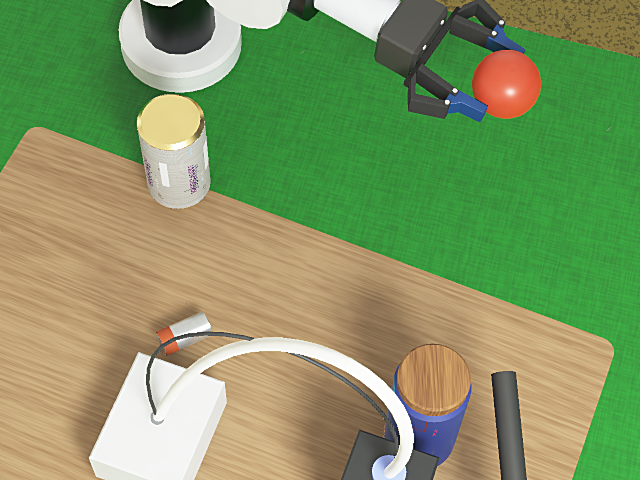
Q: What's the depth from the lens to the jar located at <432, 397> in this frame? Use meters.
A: Close to 1.11 m.
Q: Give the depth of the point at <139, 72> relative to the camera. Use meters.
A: Roughly 1.43 m.
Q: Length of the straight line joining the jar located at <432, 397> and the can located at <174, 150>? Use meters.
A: It's about 0.36 m.
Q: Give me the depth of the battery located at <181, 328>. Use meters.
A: About 1.28 m.
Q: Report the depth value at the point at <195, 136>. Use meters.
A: About 1.27 m from the camera.
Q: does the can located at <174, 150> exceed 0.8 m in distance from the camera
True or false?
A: true
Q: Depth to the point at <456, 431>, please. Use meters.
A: Its depth is about 1.18 m.
